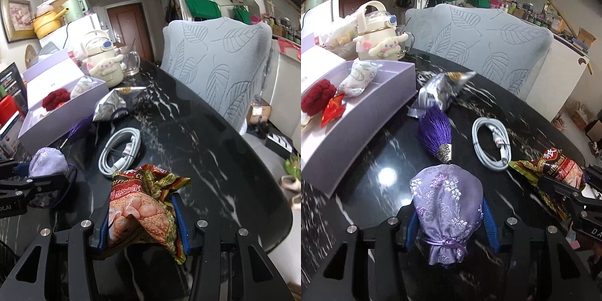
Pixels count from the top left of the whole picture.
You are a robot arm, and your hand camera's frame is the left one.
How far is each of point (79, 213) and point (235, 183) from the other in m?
0.179

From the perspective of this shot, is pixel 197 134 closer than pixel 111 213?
No

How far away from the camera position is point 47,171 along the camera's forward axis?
0.424 ft

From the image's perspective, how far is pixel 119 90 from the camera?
22.7cm

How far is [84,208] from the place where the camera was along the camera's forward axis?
14.1 cm

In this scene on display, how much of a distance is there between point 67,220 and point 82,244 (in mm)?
105

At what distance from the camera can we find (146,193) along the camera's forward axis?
0.095m

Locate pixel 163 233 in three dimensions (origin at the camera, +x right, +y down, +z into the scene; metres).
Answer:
(0.008, 0.047, 0.071)

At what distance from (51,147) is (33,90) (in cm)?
34.7

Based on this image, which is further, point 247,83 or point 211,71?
point 211,71

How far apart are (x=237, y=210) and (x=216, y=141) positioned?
97mm

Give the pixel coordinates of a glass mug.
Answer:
(130, 60)

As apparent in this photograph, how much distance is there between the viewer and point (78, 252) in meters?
0.048

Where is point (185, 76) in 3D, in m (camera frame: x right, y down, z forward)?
(0.122, -0.254, 0.433)

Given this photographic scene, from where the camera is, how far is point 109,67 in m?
0.322

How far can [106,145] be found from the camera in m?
0.191

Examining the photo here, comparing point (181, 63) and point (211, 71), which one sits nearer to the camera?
point (211, 71)

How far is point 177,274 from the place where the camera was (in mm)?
84
